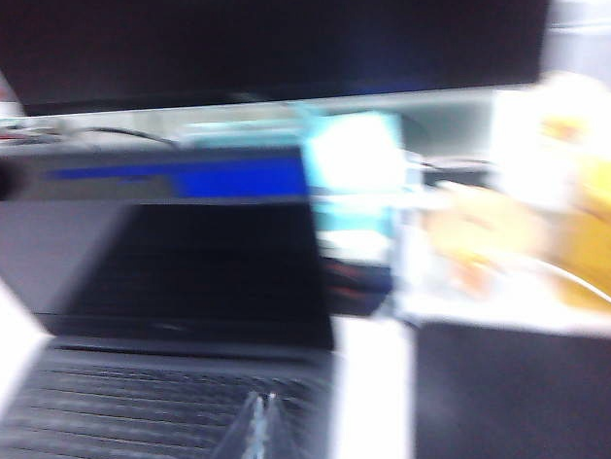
**Question:** What is the distance between the camera and the spot at pixel x=579, y=161?
1) 15.6 in
2) 7.4 in
**Answer:** 1

**Question:** Does the gap between the lens and the spot at pixel x=38, y=415 exceed 8.7 in?
1) No
2) Yes
**Answer:** 2

**Question:** Quick one: depth of the spot at pixel x=171, y=71?
1) 8.5 in
2) 16.3 in
3) 31.2 in
**Answer:** 2

**Question:** The spot at pixel x=38, y=415 and the spot at pixel x=255, y=57: distance?
1) 5.3 in
2) 8.8 in
3) 14.9 in
4) 25.0 in
**Answer:** 3

